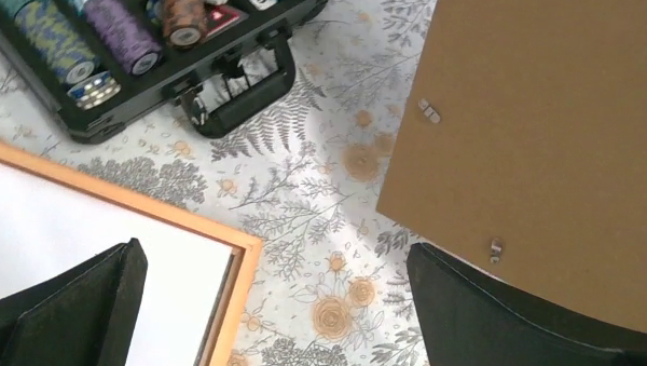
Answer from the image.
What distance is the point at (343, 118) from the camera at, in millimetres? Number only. 533
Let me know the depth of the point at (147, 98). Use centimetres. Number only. 41.1
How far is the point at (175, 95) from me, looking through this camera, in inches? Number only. 16.4
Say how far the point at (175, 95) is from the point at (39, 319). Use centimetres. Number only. 36.2
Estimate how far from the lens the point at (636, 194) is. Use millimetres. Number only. 313
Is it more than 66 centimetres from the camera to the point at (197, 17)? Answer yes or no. no
